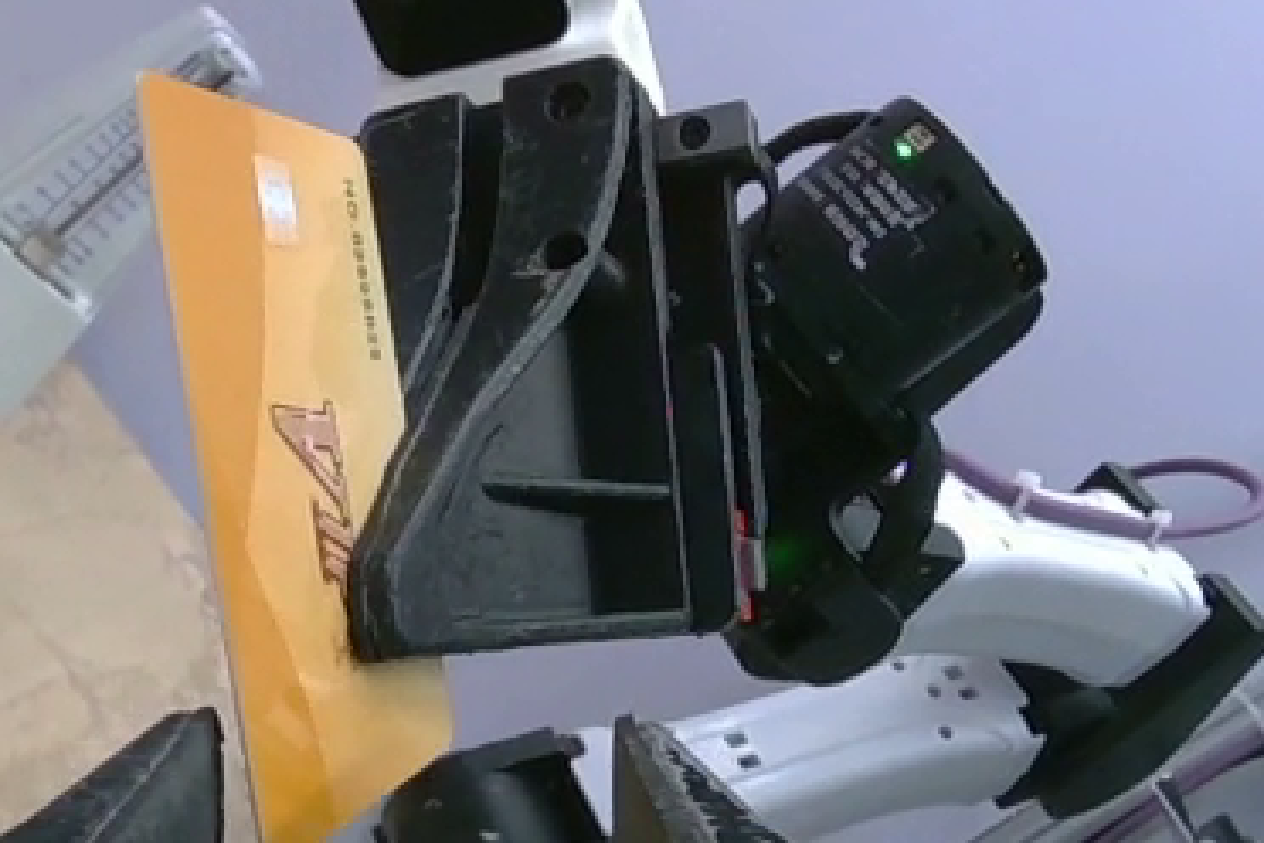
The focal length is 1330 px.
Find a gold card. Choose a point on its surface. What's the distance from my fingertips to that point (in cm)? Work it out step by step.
Where the fingertips would meet: pixel (410, 754), depth ~ 14.8 cm
Gold card: pixel (263, 198), depth ~ 15.6 cm
Forward = object depth - fingertip depth = 15.6 - 14.8 = 0.8 cm
Right of the fingertips ~ -1.8 cm
Down from the fingertips ~ -6.4 cm
Total distance = sqrt(forward**2 + right**2 + down**2) = sqrt(0.8**2 + (-1.8)**2 + (-6.4)**2) = 6.7 cm
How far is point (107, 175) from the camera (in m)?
0.59
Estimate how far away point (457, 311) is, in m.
0.21
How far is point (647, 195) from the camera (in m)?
0.23
